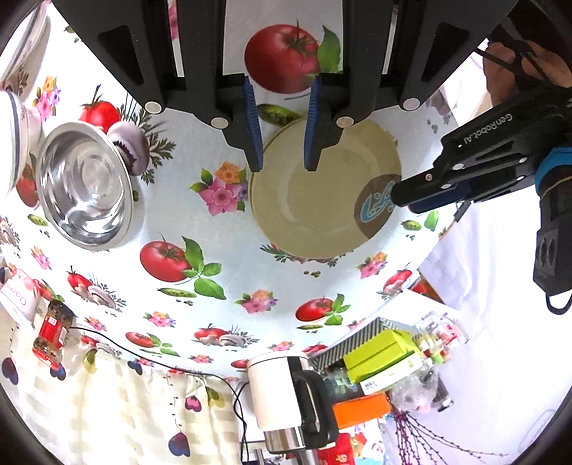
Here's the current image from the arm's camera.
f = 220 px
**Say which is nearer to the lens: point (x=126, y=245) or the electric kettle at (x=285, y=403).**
point (x=126, y=245)

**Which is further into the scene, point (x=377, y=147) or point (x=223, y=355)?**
point (x=223, y=355)

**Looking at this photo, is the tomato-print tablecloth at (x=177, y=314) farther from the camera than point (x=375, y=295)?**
no

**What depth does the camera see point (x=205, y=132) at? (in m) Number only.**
0.172

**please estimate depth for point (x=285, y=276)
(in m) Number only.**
0.286

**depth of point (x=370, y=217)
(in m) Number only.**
0.224

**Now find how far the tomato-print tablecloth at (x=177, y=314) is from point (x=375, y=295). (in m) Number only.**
0.345

